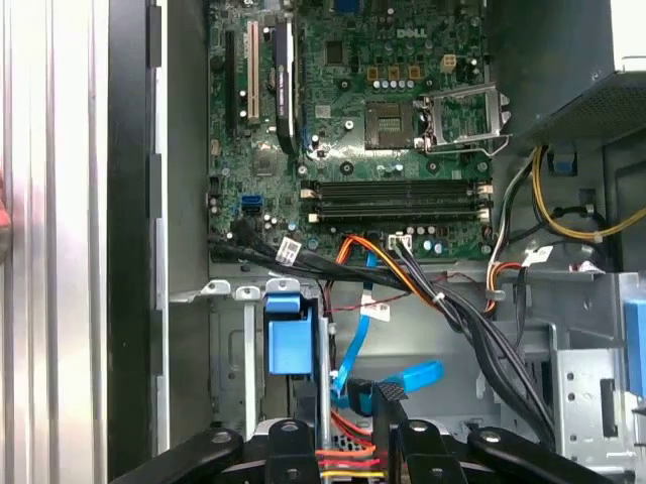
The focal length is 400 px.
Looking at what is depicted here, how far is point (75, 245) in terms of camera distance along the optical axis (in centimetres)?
36.5

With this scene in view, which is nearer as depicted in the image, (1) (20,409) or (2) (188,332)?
(2) (188,332)

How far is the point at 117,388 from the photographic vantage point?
7.26 inches

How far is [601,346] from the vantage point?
0.209m

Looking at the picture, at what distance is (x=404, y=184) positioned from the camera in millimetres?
339

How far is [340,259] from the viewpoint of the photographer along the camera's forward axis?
30.1cm

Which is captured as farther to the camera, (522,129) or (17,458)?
(17,458)

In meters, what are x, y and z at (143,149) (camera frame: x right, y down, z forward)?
(-0.085, -0.046, 0.191)

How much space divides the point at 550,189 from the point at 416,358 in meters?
0.194

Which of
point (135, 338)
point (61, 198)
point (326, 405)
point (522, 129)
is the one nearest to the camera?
point (135, 338)

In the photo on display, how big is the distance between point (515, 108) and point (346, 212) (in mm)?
156

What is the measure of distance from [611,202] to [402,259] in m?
0.205

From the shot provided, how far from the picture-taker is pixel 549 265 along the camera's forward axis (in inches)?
10.30

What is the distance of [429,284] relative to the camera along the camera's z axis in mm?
287

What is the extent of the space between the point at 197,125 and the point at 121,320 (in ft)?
0.614

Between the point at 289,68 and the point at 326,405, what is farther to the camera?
the point at 289,68

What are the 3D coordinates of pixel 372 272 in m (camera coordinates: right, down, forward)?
(0.038, 0.019, 0.295)

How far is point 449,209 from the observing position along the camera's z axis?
0.335 metres

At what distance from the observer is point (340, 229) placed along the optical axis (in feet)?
1.117

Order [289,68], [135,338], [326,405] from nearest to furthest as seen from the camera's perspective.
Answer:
[135,338] → [326,405] → [289,68]

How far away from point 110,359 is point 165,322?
29 mm

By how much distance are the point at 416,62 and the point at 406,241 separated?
163mm

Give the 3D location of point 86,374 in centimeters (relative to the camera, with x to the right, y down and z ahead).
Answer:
(-21.2, 11.6, 35.8)
